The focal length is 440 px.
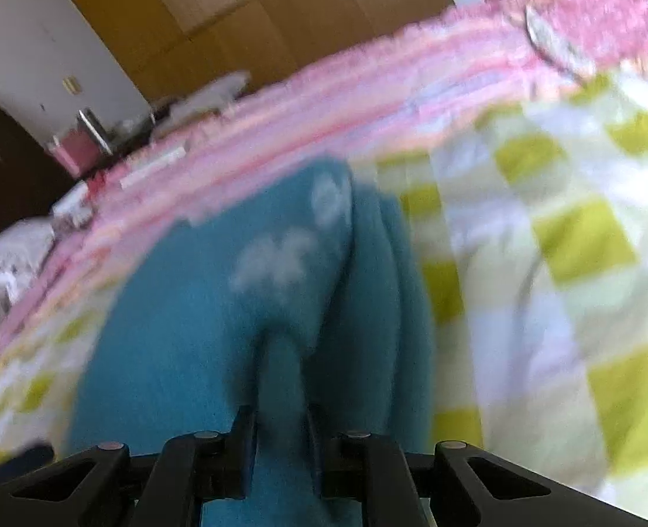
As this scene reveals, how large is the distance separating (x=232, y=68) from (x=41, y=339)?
1.876 metres

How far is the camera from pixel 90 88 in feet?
5.994

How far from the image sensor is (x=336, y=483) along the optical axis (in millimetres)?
87

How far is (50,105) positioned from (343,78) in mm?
1475

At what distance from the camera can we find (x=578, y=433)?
154 millimetres

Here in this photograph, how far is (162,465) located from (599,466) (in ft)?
0.540

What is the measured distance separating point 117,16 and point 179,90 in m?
0.567

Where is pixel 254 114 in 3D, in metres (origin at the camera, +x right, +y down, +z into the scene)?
(-0.147, -0.335, 0.929)

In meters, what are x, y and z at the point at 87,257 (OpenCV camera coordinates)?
(-0.476, -0.020, 0.793)

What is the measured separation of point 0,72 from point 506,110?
6.118 feet

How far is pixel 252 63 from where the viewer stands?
204.6cm

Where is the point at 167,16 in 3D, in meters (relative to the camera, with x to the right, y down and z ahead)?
(-0.758, -1.292, 1.881)

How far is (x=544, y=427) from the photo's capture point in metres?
0.166

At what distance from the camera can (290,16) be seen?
187.6 cm

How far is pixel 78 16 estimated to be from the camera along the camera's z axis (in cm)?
182.7

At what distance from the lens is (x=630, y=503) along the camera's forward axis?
12.0 cm

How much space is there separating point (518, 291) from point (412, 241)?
9.9 cm

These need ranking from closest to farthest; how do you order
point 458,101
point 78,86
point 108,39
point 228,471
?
point 228,471
point 458,101
point 78,86
point 108,39

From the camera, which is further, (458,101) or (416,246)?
(458,101)

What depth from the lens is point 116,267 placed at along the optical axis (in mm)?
626

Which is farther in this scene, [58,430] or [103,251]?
[103,251]

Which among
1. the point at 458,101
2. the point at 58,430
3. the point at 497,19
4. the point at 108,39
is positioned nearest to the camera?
the point at 58,430
